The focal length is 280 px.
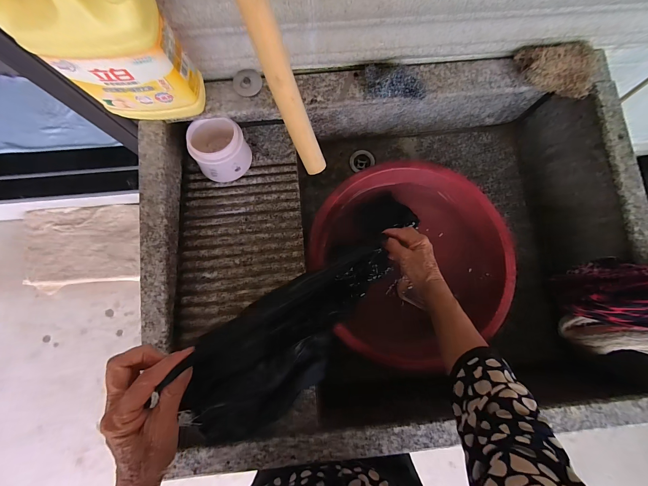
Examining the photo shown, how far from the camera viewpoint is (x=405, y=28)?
1.333 ft

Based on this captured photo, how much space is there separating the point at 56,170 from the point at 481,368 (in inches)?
54.80

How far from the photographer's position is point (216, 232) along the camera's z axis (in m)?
0.508

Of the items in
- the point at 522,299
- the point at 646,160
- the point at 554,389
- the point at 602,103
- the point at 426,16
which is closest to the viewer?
the point at 426,16

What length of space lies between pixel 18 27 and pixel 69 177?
0.908 m

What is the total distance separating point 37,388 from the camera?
1.108 m

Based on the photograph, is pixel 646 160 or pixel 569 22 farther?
pixel 646 160

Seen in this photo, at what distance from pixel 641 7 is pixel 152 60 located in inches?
26.25

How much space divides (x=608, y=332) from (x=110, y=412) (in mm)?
662

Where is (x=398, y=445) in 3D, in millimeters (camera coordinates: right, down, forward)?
(104, 280, 390)

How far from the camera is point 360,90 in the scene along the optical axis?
47.1cm

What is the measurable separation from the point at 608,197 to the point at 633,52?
0.267 metres

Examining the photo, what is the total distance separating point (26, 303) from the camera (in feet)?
3.706

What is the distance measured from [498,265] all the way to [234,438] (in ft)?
1.711

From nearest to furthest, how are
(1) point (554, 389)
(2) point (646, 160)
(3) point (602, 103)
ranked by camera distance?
(3) point (602, 103), (1) point (554, 389), (2) point (646, 160)

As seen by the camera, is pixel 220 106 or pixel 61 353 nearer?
pixel 220 106

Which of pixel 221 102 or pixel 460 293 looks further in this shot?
pixel 460 293

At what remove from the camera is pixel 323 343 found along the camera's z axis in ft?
1.502

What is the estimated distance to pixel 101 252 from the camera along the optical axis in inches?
41.53

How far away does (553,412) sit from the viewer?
0.401m

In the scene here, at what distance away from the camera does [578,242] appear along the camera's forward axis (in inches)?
21.50

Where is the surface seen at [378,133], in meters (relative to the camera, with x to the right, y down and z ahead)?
(0.128, -0.256, 0.660)

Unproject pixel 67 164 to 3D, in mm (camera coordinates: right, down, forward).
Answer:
(-916, -280, 1007)
